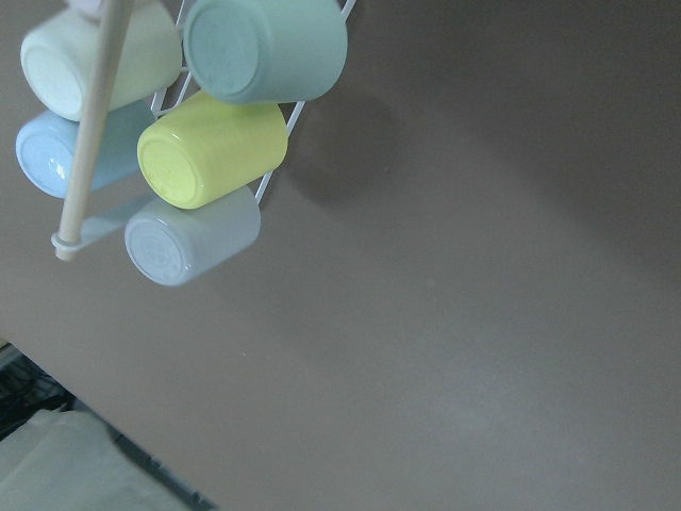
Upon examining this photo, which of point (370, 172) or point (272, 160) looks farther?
point (370, 172)

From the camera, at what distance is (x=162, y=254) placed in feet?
1.128

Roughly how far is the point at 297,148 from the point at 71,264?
1.195 feet

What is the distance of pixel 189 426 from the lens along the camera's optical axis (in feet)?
2.242

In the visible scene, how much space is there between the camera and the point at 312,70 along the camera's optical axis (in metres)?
0.294

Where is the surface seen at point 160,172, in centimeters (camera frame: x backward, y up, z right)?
(-31.7, 5.5, -11.6)

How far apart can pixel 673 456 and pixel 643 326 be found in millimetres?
143

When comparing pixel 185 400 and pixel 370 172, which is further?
pixel 185 400

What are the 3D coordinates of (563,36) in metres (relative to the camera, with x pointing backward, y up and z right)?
(-0.342, 0.154, 0.154)

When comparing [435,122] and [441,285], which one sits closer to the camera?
[435,122]

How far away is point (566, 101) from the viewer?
1.177 feet

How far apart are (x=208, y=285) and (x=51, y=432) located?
92.5 centimetres

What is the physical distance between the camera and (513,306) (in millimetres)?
440

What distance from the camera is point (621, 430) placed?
45.7 cm

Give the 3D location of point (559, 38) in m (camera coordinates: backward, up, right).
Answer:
(-0.344, 0.153, 0.152)

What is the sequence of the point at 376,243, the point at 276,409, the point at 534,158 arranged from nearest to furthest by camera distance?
1. the point at 534,158
2. the point at 376,243
3. the point at 276,409

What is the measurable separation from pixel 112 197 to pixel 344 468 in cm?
42.2

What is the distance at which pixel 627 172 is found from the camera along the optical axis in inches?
14.34

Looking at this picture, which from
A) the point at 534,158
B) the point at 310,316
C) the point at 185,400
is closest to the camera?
the point at 534,158

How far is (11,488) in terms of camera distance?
109.2 cm

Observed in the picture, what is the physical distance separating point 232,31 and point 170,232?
13.9 cm

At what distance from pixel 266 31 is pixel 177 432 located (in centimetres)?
60.9

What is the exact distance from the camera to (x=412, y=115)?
15.76 inches
